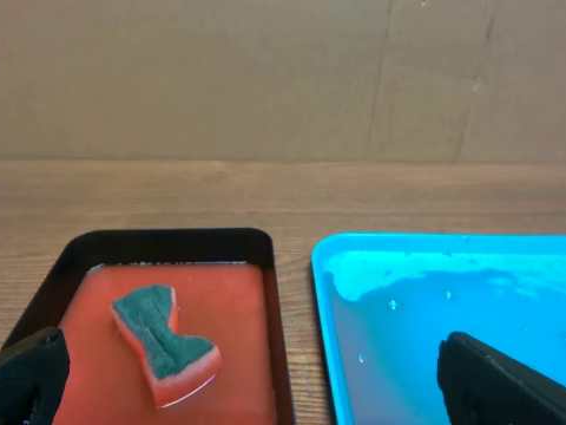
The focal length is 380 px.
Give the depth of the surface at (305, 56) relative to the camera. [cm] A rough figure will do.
From the lens, the surface at (305, 56) is about 54 centimetres away.
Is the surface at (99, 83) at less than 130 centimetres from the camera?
Yes
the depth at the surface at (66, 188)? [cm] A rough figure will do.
In camera coordinates, the surface at (66, 188) has a depth of 51 centimetres.
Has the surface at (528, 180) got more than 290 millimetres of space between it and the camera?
Yes
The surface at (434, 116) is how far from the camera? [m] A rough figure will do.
The surface at (434, 116) lies at roughly 0.59 metres from the camera.
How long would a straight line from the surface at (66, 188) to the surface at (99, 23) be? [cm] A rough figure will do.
A straight line from the surface at (66, 188) to the surface at (99, 23) would be 23 centimetres long.
